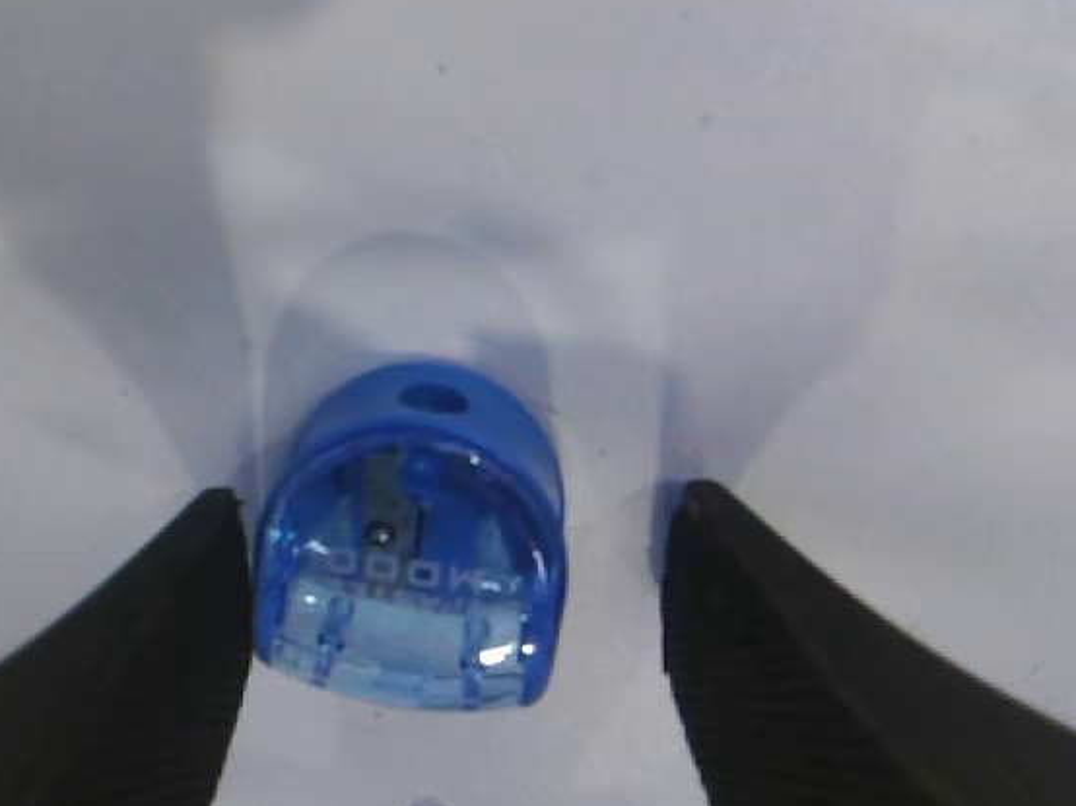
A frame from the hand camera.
### What's the grasp width for the blue pencil sharpener? Report lengths in millimetres.
~35 millimeters.

### What's the distance from my viewpoint to the blue pencil sharpener? Report lengths in millimetres.
~105 millimeters.

